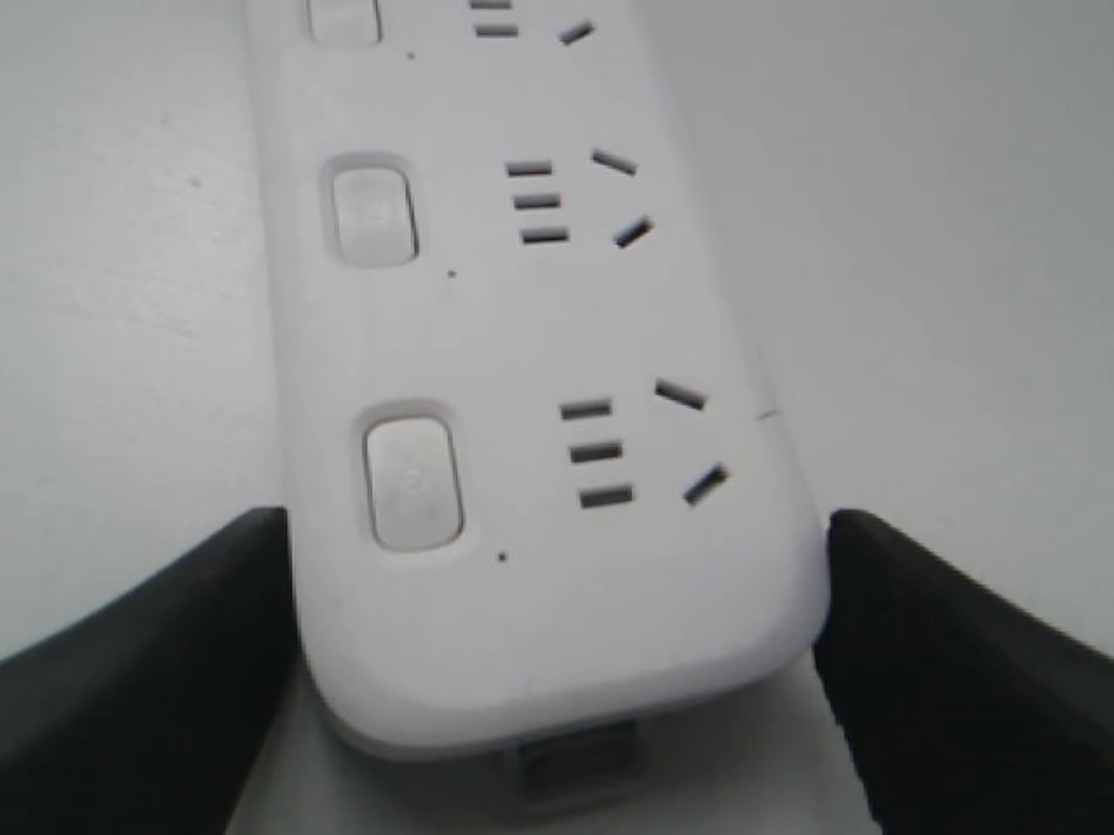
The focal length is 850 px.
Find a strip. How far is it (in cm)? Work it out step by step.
Location: (524, 348)
Endpoints: (279, 383), (753, 342)
Size in pixels = sqrt((753 - 279)**2 + (383 - 342)**2) = 476 px
Actual size ~ 6.8 cm
Distance = focal length * actual size / size in pixels = 850 * 6.8 / 476 = 12.1 cm
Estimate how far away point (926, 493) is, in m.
0.157
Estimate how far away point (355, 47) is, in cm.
14.1
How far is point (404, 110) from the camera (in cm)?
13.7
